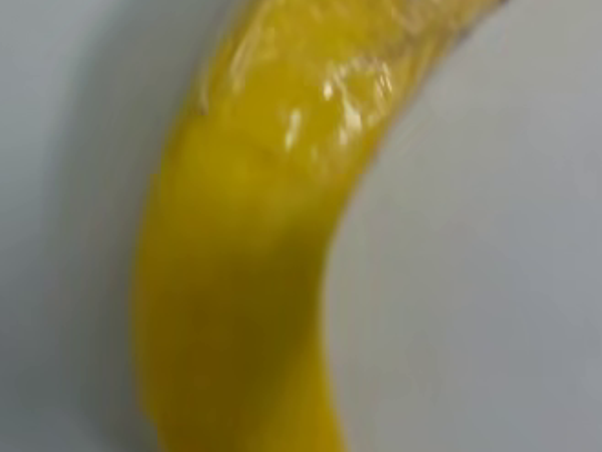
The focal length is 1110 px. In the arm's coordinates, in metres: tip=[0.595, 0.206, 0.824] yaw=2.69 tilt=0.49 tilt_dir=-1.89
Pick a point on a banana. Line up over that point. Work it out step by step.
Banana: pixel (302, 238)
Where the gripper would land: (211, 350)
Error right in the image ≈ 0.015 m
Error up in the image ≈ 0.017 m
Image right, in the arm's axes = (cos(yaw), sin(yaw)) = (cos(2.69), sin(2.69)) = (-0.900, 0.436)
Image up, in the arm's axes = (-sin(yaw), cos(yaw)) = (-0.436, -0.900)
Move = error right · image right + error up · image up = 0.015 · (-0.900, 0.436) + 0.017 · (-0.436, -0.900) = (-0.021, -0.009) m
Target = tip + move = (0.595, 0.206) + (-0.021, -0.009) = (0.574, 0.197) m
Length of the move = √((-0.021)² + (-0.009)²) = 0.023 m
Lined up before moving (within 0.02 m)? 0.023 ≥ 0.02, so no
